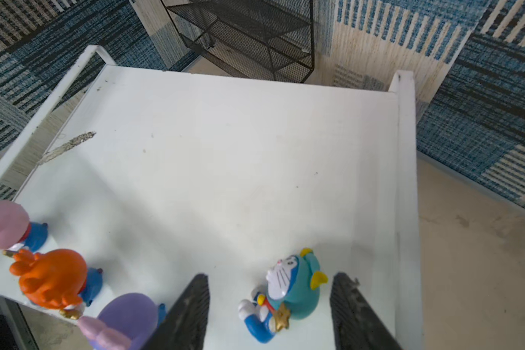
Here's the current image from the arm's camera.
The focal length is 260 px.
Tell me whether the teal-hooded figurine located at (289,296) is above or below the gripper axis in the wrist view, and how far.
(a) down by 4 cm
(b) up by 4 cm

a

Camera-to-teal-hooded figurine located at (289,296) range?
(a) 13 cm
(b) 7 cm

a

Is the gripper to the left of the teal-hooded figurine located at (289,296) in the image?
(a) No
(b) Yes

b

